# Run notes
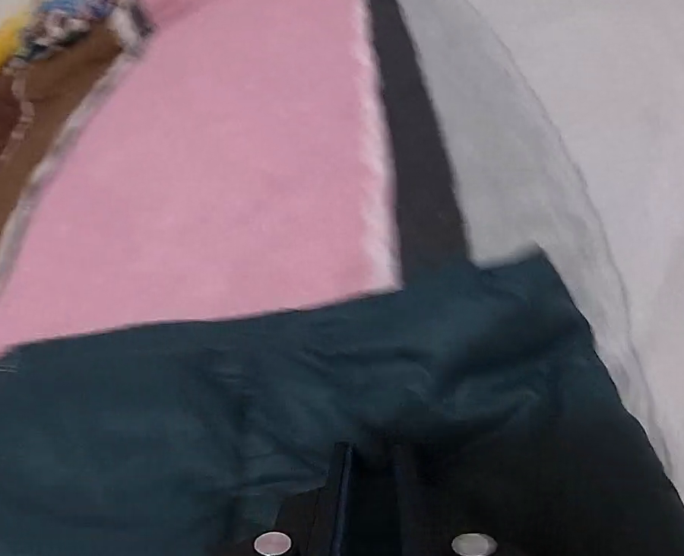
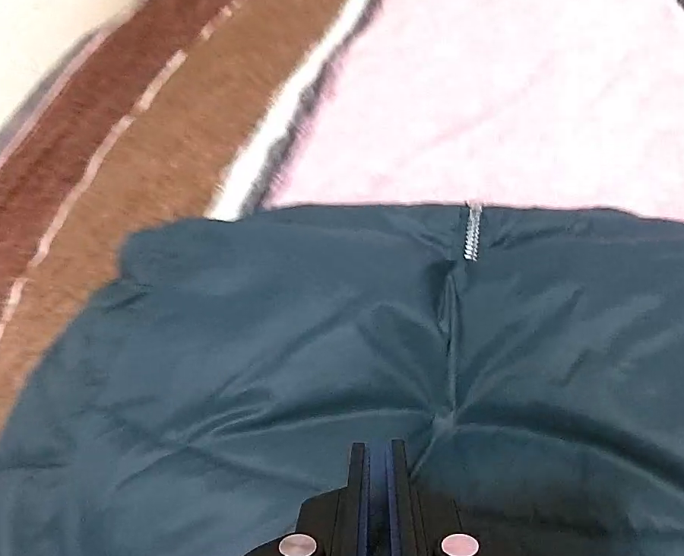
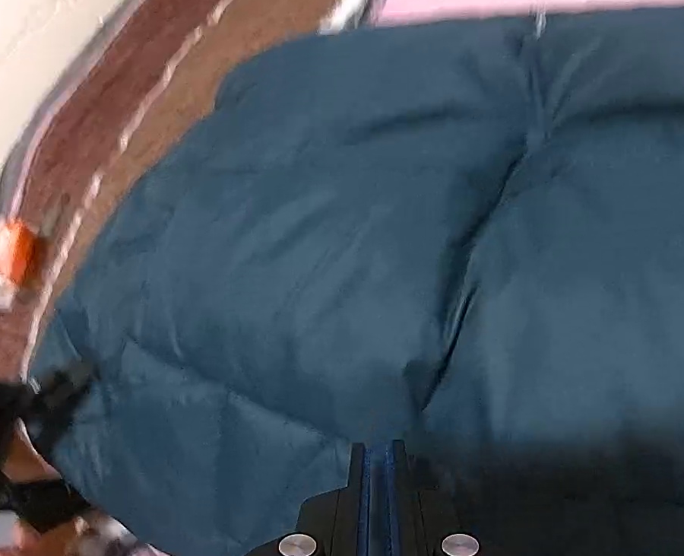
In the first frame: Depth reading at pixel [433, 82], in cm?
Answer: 28.1 centimeters
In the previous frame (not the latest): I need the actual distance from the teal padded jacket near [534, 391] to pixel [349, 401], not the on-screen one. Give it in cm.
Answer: 6.6 centimeters
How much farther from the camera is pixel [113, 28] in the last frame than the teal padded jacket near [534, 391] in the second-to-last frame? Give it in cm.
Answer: 69.7 centimeters
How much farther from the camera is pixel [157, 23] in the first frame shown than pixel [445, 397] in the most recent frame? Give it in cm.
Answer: 54.1 centimeters
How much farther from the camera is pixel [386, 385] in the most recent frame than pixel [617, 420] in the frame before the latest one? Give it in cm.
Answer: 4.0 centimeters
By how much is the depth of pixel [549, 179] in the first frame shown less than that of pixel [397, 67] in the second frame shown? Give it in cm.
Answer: 23.1 centimeters
